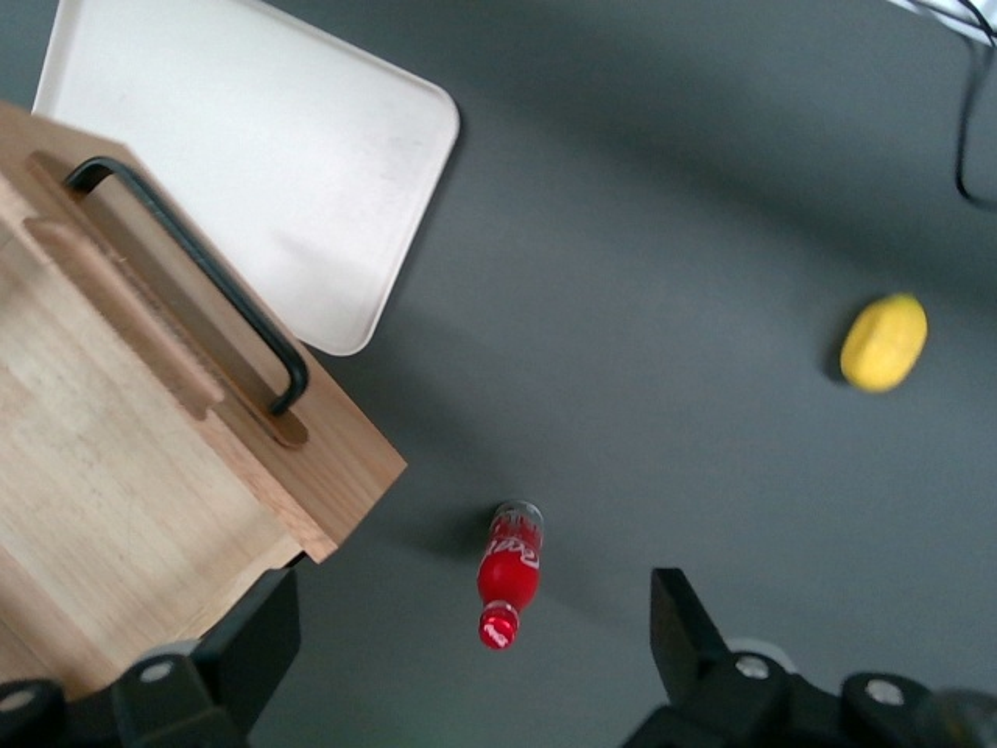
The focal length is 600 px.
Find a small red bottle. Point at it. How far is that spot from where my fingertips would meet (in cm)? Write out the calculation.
Where the fingertips would meet: at (468, 580), depth ≈ 15.5 cm
Small red bottle: at (513, 563), depth ≈ 49.8 cm
Forward = object depth − fingertip depth = 49.8 − 15.5 = 34.3 cm
Right of the fingertips ≈ 1.6 cm
Down from the fingertips ≈ 10.3 cm
Total distance = √(forward² + right² + down²) = √(34.3² + 1.6² + 10.3²) = 35.8 cm
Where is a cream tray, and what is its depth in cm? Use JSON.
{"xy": [267, 155], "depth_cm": 56.5}
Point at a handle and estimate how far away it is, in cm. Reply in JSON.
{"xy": [228, 285], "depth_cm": 31.2}
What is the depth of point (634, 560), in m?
0.618
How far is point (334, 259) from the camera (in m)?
0.580
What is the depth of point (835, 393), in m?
0.569
